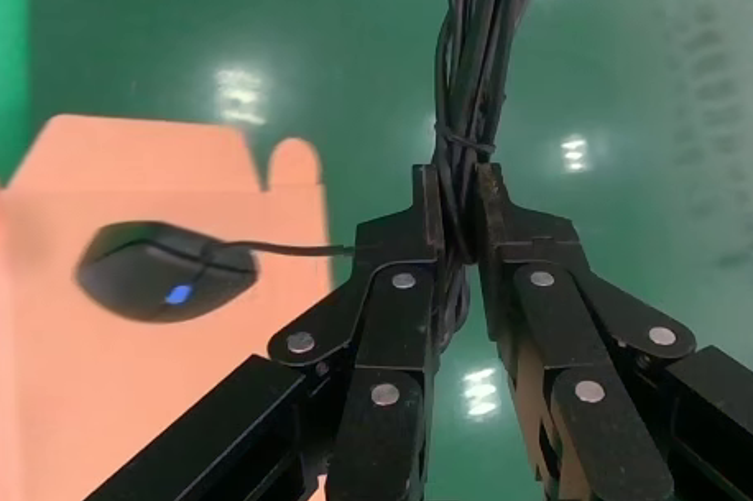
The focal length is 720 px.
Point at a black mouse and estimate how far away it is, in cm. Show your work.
Location: (160, 271)
Endpoints: (76, 271), (255, 271)
Span in pixels = 255 - 76 = 179 px
Physical span: about 10.8 cm
Depth = focal length * physical span / span in pixels = 720 * 10.8 / 179 = 43.4 cm
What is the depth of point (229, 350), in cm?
48.3
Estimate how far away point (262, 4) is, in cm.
62.3
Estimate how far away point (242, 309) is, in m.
0.50
